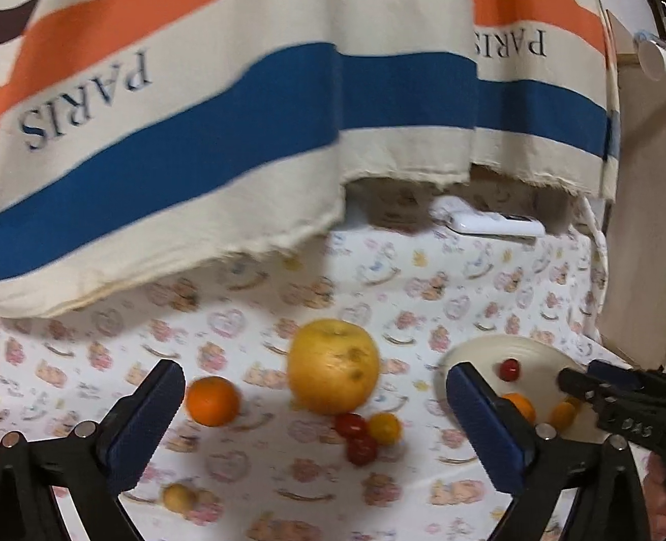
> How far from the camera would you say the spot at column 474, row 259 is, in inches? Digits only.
13.3
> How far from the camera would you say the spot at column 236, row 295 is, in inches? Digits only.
11.3
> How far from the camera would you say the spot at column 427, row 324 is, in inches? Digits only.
14.1
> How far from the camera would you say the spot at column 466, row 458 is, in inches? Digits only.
8.5
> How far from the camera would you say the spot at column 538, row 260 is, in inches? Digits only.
14.6
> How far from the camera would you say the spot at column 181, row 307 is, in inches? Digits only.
10.9
